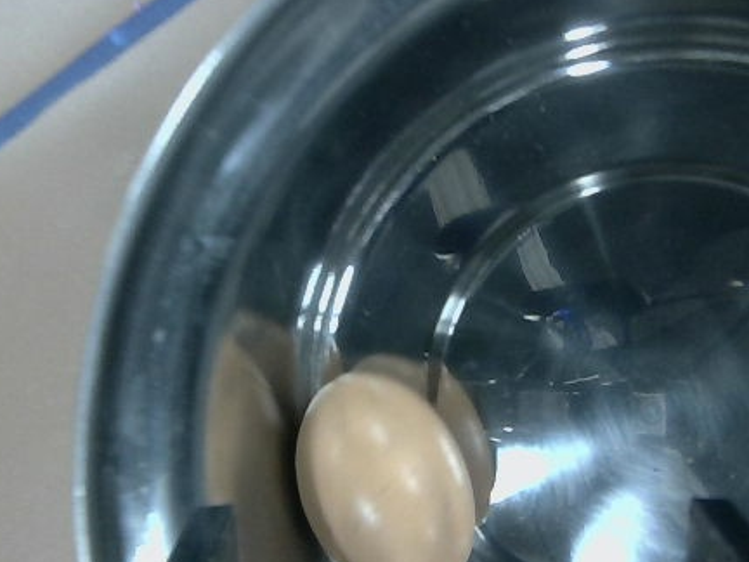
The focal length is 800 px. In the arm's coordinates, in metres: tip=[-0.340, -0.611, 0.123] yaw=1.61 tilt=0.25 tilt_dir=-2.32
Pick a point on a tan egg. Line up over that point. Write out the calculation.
Tan egg: pixel (384, 486)
Spot straight below the gripper: (482, 458)
Gap right in the picture ≈ -0.023 m
Gap up in the picture ≈ -0.001 m
Picture right, in the arm's axes = (cos(yaw), sin(yaw)) = (cos(1.61), sin(1.61)) = (-0.039, 0.999)
Picture up, in the arm's axes = (-sin(yaw), cos(yaw)) = (-0.999, -0.039)
Move = gap right × picture right + gap up × picture up = -0.023 × (-0.039, 0.999) + (-0.001) × (-0.999, -0.039) = (0.002, -0.023) m
Target = tip + move = (-0.340, -0.611) + (0.002, -0.023) = (-0.338, -0.634) m
Distance to move = √(0.002² + (-0.023)²) = 0.023 m
Already lined up (within 0.02 m)? 0.023 ≥ 0.02, so no
